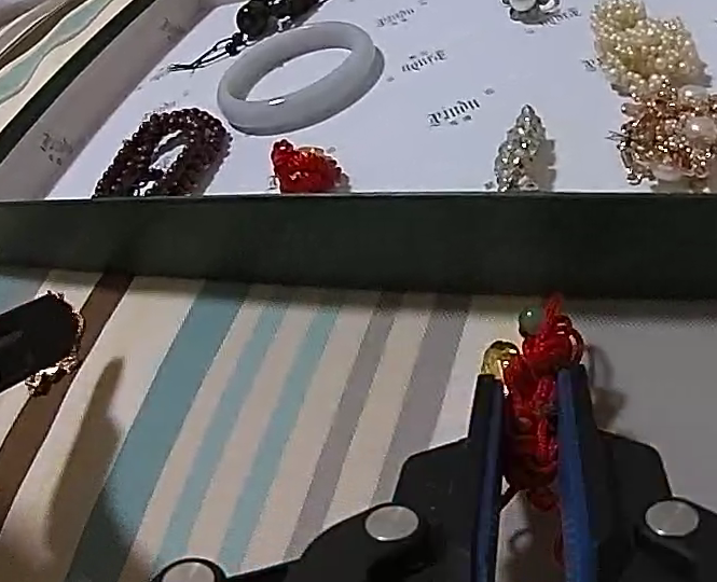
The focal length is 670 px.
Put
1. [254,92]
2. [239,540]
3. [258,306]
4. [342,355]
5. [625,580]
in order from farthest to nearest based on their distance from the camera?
[254,92] → [258,306] → [342,355] → [239,540] → [625,580]

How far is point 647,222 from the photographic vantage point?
127 mm

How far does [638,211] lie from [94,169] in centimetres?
23.8

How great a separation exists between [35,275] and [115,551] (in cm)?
13.1

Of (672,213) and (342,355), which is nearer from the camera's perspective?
(672,213)

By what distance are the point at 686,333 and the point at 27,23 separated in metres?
0.637

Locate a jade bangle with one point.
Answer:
[301,89]

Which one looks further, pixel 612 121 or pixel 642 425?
pixel 612 121

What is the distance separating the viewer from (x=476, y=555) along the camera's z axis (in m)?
0.077

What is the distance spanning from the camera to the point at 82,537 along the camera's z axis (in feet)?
0.515

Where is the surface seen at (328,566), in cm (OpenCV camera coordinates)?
(-0.5, 3.2, 7.4)

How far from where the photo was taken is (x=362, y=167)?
21.5 centimetres

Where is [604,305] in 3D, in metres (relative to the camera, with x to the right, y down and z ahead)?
(0.058, 0.004, 0.150)

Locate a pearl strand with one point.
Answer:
[639,38]

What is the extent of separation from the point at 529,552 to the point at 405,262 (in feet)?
0.248

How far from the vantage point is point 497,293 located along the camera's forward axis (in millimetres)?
163

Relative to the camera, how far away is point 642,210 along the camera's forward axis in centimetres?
12.5

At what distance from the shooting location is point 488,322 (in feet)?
0.523

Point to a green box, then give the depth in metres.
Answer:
(438, 241), 0.153 metres

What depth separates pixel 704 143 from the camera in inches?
6.17
